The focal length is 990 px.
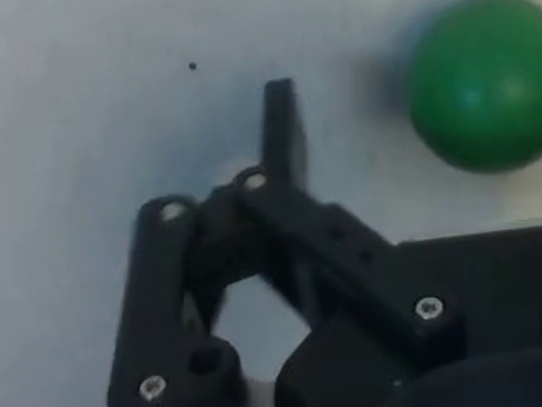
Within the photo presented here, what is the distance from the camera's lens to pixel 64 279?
1.110 feet

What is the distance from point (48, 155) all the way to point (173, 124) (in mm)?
41

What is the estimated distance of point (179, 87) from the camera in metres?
0.283

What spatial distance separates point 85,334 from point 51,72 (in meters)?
0.110

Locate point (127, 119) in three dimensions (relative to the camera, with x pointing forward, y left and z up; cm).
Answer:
(29.2, 4.2, 2.4)

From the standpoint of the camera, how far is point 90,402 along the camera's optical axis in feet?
1.247

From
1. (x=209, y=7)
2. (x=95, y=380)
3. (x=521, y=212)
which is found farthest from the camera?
(x=95, y=380)

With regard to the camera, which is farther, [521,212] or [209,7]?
[521,212]

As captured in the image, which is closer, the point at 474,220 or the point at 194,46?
the point at 194,46

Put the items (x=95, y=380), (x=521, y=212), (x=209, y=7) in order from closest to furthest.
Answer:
1. (x=209, y=7)
2. (x=521, y=212)
3. (x=95, y=380)

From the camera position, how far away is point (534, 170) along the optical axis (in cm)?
28.8

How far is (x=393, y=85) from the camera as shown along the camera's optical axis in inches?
10.80

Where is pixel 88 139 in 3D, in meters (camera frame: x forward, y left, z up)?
(0.298, 0.054, 0.019)

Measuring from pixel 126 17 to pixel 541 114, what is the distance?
4.46 inches

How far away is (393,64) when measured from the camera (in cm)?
27.0

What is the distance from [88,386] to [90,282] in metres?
0.056

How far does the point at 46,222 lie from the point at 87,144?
0.120 ft

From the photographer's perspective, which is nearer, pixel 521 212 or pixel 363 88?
pixel 363 88

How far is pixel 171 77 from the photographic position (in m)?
0.281

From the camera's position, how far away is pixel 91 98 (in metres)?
0.289

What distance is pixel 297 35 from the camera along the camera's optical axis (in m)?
0.268

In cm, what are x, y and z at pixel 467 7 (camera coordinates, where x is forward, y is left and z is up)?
(24.4, -4.9, 4.9)

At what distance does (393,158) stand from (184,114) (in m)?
0.062
